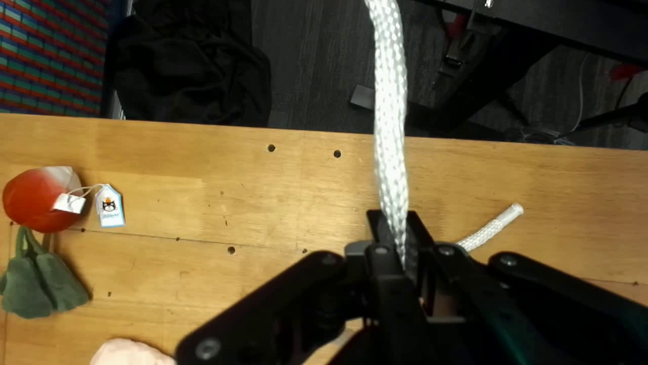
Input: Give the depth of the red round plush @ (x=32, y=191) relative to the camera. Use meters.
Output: It's roughly 0.420 meters from the lens.
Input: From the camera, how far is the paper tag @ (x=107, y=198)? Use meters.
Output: Roughly 0.475 meters from the viewpoint.
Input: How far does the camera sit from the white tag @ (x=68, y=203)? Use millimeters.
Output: 427 millimeters.
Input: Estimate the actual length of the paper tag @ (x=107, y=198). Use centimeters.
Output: 5.5 centimeters end to end.
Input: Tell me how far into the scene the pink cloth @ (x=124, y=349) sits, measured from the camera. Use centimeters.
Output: It's roughly 45.2 centimeters from the lens.
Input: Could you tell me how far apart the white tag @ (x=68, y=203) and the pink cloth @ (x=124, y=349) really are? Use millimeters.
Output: Around 187 millimeters, point to point.
